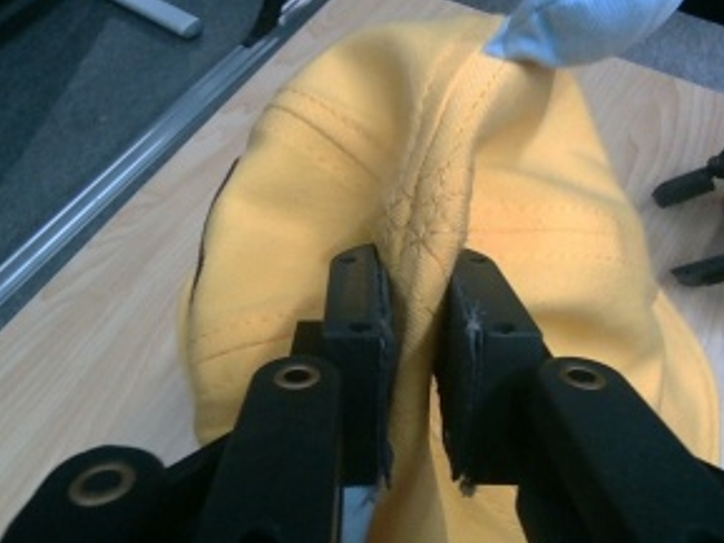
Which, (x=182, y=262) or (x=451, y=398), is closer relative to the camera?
(x=451, y=398)

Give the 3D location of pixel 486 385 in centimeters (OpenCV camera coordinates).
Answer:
(1.8, 1.7, 7.9)

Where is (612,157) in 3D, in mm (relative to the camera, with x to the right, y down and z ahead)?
(219, -100, 478)

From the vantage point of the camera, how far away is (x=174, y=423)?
0.386 m

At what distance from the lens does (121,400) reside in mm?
397

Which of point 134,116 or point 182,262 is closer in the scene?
point 182,262

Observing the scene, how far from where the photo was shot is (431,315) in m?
0.094

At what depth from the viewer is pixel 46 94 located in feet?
4.621

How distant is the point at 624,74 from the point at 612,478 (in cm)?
56.8

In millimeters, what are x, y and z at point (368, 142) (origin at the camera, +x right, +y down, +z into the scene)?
(1, -31, 129)

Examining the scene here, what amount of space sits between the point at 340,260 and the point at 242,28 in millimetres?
1558

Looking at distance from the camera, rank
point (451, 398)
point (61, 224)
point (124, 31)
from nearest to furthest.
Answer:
point (451, 398), point (61, 224), point (124, 31)

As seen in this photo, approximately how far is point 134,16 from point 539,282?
1733mm

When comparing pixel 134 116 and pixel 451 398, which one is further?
pixel 134 116

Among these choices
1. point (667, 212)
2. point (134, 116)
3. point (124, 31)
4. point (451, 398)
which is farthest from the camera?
point (124, 31)

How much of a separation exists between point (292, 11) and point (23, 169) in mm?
806

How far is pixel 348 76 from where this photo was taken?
0.132 metres

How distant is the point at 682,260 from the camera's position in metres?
0.424

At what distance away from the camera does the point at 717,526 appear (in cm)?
4.9

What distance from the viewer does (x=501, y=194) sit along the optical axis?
133 mm

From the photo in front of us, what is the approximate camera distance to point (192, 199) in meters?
0.481

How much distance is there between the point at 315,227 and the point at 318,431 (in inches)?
3.10
